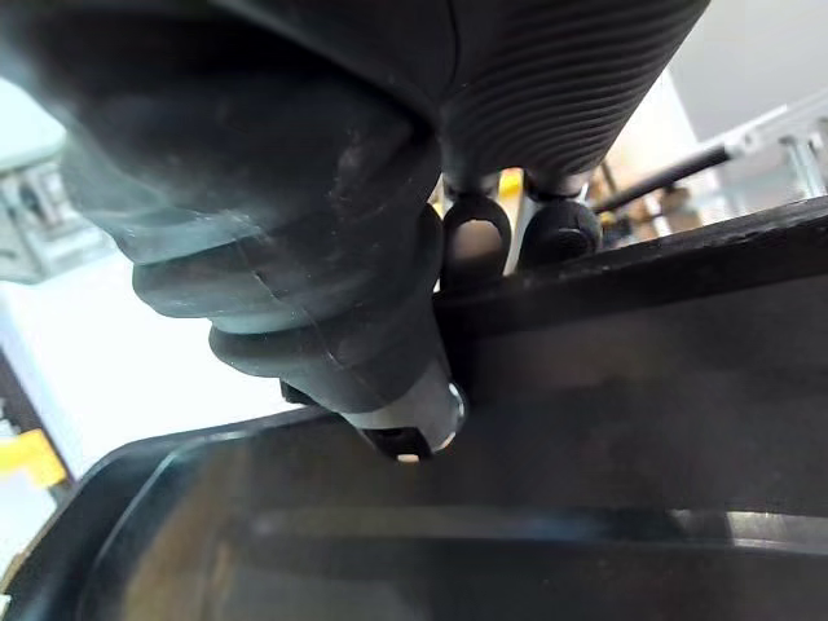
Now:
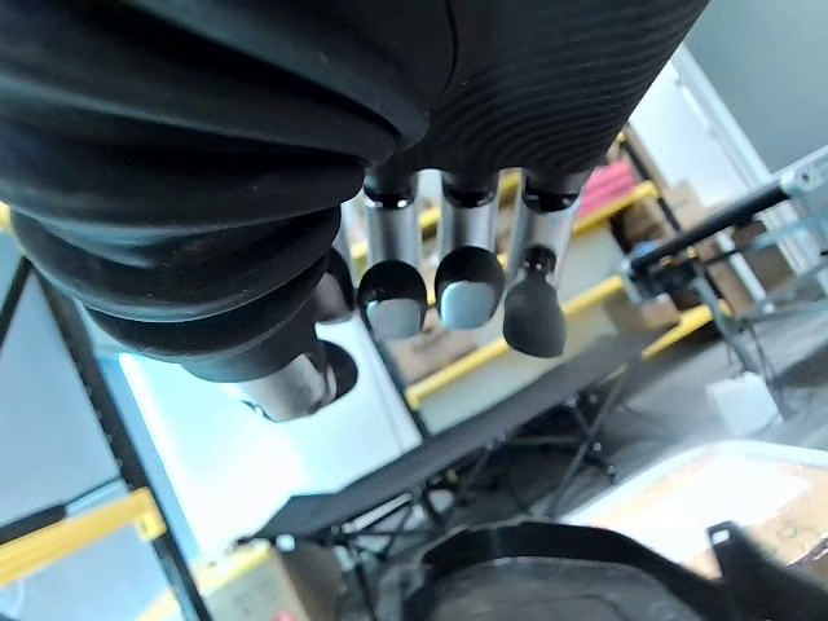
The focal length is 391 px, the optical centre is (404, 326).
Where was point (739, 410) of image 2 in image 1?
hidden
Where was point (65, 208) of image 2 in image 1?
on the gripper
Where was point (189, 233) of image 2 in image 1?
on the gripper
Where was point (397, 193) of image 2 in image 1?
on the gripper
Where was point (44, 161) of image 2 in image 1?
on the gripper
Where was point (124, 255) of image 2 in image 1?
on the gripper
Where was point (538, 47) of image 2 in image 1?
on the gripper
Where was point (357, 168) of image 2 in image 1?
on the gripper
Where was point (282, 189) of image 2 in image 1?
on the gripper
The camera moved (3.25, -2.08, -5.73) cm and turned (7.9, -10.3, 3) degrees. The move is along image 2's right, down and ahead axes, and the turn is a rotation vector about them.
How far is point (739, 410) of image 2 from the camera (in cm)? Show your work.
In image 1: hidden, so can't triangulate
Estimated depth ≈ 115.2 cm
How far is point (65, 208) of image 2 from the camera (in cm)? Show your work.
In image 1: it moves with the camera, so can't triangulate
Estimated depth ≈ 4.7 cm
